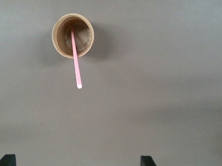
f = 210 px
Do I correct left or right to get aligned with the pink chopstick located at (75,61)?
Looks like left.
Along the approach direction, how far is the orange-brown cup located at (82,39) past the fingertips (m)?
0.366 metres ahead.
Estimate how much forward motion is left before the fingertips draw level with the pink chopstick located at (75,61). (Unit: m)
0.228 metres from the fingertips.
